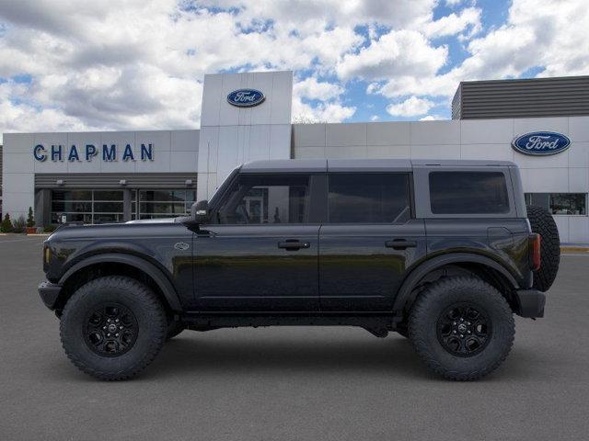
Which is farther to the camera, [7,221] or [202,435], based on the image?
[7,221]

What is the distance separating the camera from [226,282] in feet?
15.2

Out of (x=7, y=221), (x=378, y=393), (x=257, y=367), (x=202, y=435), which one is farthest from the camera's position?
(x=7, y=221)

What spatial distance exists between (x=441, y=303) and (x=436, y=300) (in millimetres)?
46

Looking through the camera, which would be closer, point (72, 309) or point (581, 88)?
point (72, 309)

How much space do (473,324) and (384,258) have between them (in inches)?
38.9

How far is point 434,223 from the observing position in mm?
4707

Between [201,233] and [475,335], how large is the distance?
2.59 m

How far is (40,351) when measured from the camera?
18.5 feet

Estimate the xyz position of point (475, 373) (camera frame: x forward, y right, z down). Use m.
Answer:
(4.54, 1.57, 1.33)

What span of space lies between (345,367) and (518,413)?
67.5 inches

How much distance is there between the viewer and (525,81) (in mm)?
37344

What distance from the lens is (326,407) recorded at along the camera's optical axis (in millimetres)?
3945

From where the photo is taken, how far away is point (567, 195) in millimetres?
25250

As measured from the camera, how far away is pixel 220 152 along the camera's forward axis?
2656 centimetres

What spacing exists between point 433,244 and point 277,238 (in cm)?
138

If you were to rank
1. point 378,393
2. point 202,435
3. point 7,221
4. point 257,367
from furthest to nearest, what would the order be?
point 7,221
point 257,367
point 378,393
point 202,435

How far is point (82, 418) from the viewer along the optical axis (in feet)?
12.3

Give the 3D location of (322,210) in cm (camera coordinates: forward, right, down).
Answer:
(477, 26, -9)

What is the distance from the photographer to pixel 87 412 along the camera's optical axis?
387 cm

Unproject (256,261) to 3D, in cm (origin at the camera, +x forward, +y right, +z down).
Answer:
(461, -34, 36)

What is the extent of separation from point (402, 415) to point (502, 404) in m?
0.85
